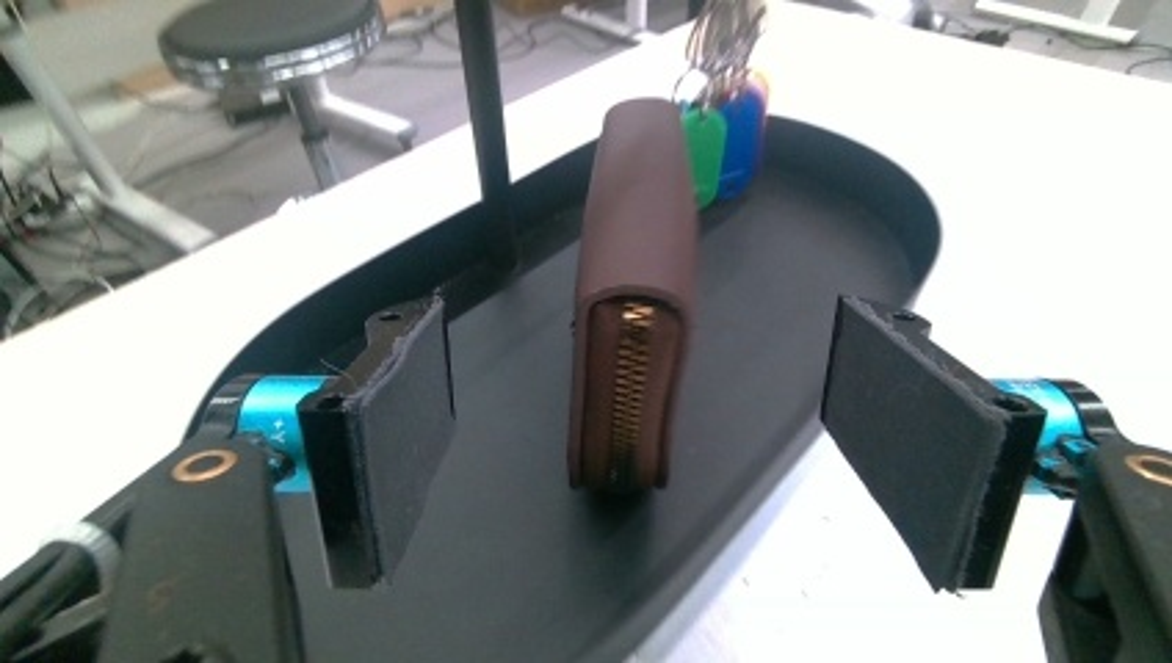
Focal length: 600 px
Width-wise, the brown zipped wallet at (631, 285) comes in at 0.023 meters.
Taking its longest dimension, the brown zipped wallet at (631, 285) measures about 0.116 meters.
The camera sees the brown zipped wallet at (631, 285) at a depth of 0.119 meters.
